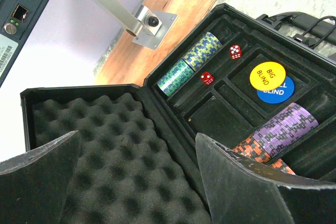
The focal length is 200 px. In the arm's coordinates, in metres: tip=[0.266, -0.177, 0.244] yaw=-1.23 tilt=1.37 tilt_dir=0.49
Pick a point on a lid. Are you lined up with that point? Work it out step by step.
Lid: at (102, 187)
Where the gripper would land if lowered vertically: (222, 174)
Offset right in the image ≈ -0.112 m
Offset up in the image ≈ -0.025 m
Image right, in the arm's axes = (cos(yaw), sin(yaw)) = (cos(-1.23), sin(-1.23)) = (0.334, -0.942)
Image up, in the arm's axes = (-sin(yaw), cos(yaw)) = (0.942, 0.334)
Move = offset right × image right + offset up × image up = -0.112 × (0.334, -0.942) + (-0.025) × (0.942, 0.334) = (-0.061, 0.097) m
Target = tip + move = (0.266, -0.177) + (-0.061, 0.097) = (0.205, -0.080) m
Distance to move = √((-0.061)² + 0.097²) = 0.115 m
Lined up (within 0.02 m)? 0.115 ≥ 0.02, so no
